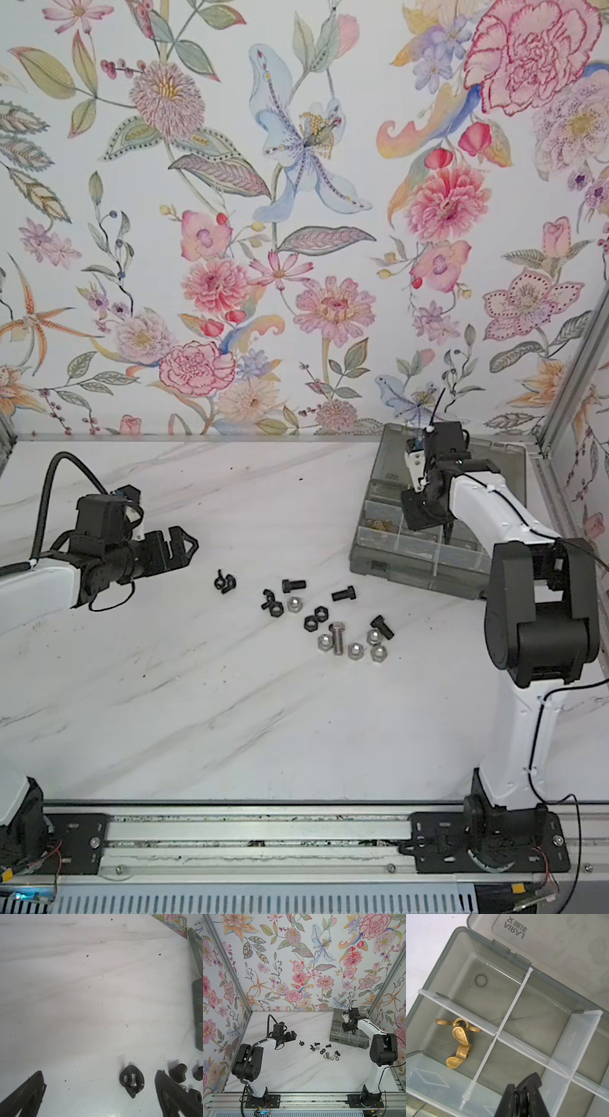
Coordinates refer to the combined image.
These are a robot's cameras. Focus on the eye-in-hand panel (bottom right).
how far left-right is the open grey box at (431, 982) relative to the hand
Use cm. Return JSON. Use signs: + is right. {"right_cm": -8}
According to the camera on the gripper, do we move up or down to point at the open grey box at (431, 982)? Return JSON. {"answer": "up"}
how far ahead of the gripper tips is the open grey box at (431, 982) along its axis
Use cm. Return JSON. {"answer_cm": 6}
